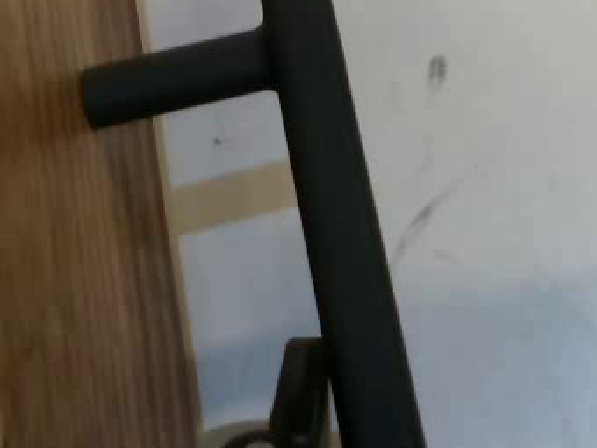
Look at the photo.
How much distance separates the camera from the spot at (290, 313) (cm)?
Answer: 27.1 centimeters
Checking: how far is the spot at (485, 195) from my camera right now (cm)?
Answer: 26.9 centimeters
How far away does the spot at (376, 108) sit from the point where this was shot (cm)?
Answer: 28.4 centimeters
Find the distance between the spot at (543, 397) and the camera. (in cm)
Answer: 25.0 centimeters
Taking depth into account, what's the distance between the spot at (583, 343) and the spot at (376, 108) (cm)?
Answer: 8.2 centimeters
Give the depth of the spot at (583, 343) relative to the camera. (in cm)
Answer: 25.2 centimeters
